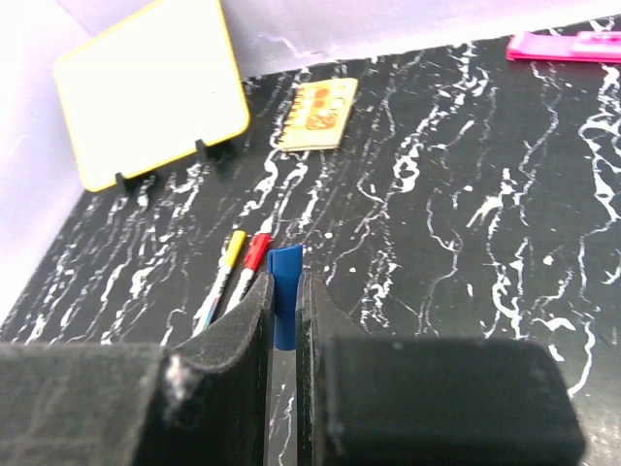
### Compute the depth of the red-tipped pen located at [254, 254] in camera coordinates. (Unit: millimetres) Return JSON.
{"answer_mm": 398}

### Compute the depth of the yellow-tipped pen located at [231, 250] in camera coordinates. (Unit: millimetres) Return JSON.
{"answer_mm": 417}

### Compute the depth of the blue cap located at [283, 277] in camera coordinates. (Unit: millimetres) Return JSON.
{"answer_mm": 143}

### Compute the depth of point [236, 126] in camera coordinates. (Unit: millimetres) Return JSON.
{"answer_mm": 488}

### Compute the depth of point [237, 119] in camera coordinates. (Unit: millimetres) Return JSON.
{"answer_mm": 487}

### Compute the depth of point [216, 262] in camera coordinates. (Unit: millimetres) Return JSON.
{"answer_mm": 431}

